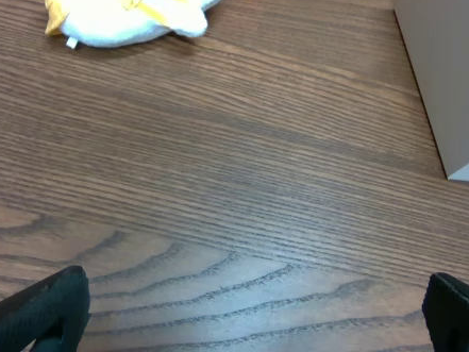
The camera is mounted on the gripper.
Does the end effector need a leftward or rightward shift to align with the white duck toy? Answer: left
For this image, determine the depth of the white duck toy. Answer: 21.3cm
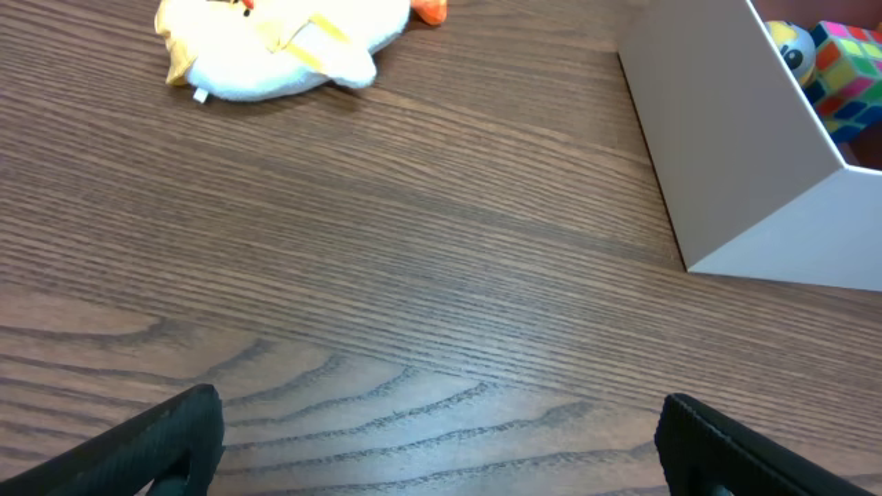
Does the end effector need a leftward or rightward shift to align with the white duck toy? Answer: left
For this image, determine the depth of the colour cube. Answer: 30.2cm
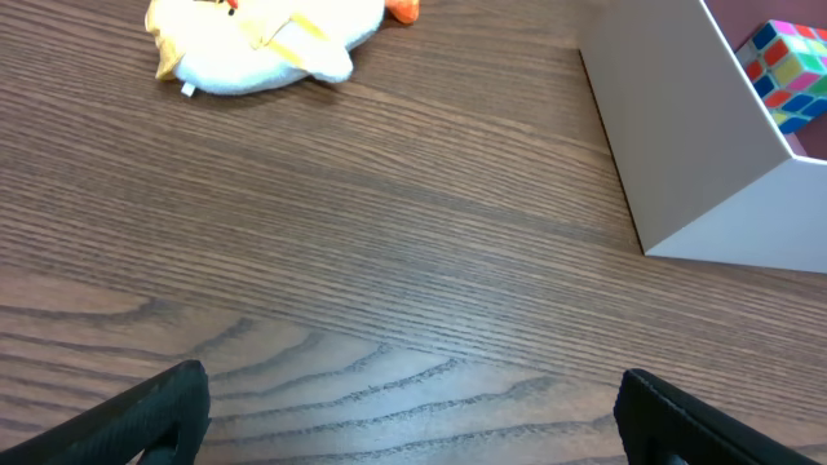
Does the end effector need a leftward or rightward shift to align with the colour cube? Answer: right
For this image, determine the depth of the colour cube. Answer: 30.0cm
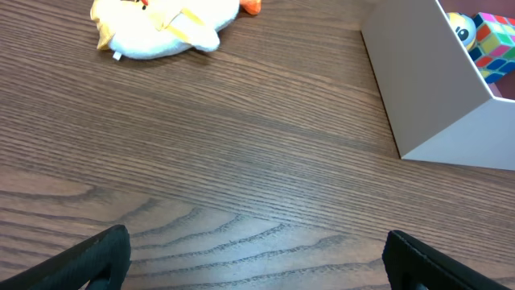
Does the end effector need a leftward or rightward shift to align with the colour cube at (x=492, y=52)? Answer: right
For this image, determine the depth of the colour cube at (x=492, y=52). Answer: 30.0cm
